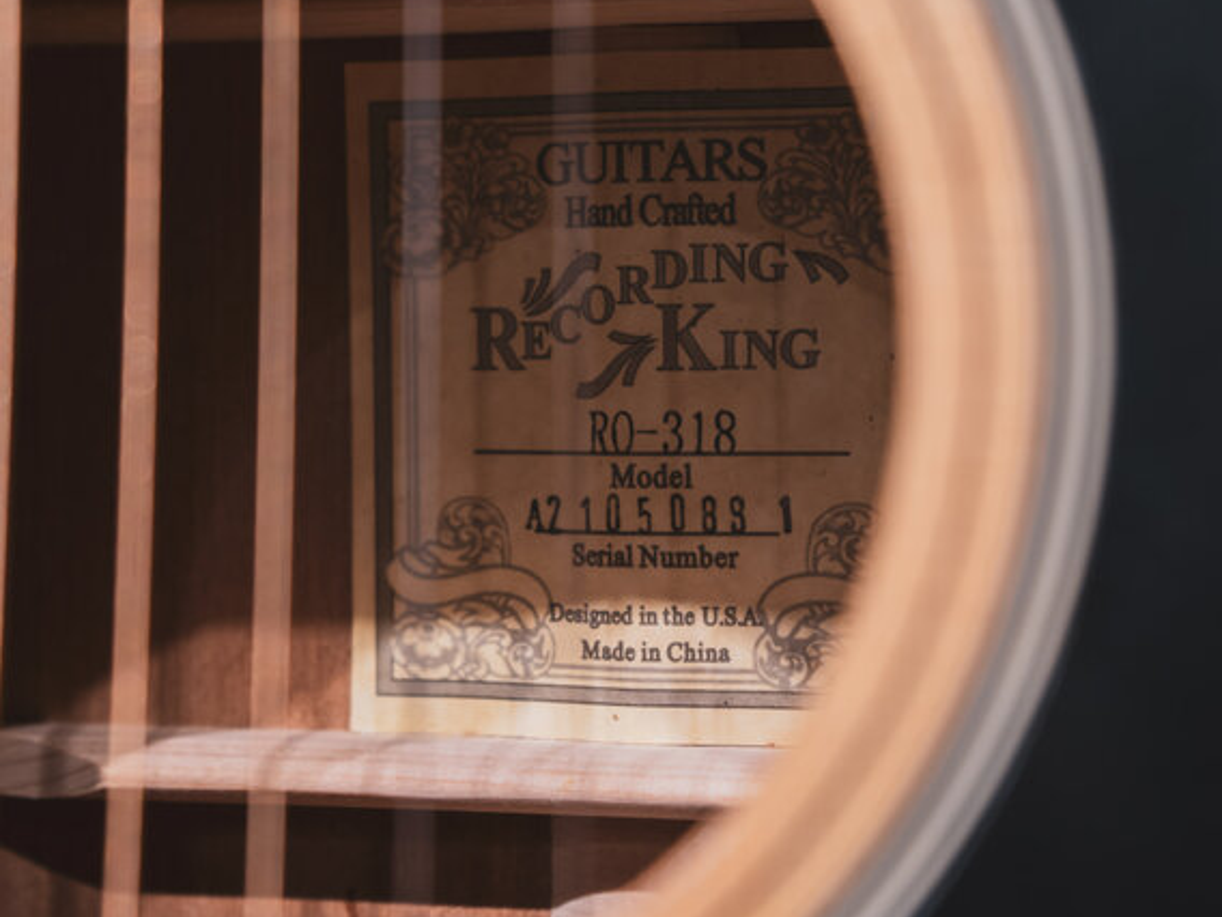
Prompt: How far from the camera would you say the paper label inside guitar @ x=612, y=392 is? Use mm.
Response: 198mm, roughly.

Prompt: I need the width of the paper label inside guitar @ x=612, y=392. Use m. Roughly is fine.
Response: Looks like 0.07m.

